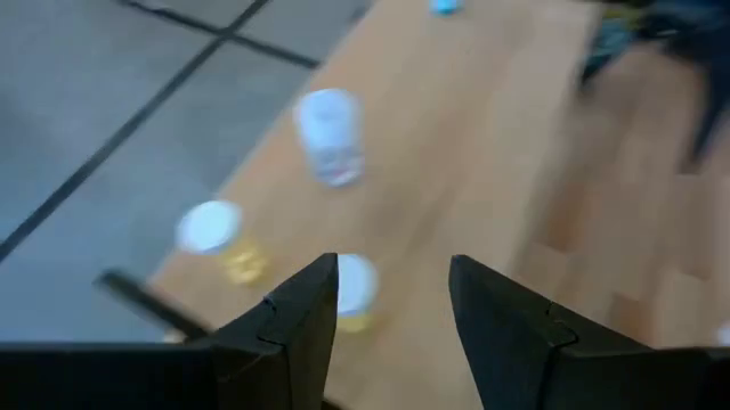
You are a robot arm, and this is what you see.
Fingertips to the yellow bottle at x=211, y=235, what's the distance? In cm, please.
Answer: approximately 10.8 cm
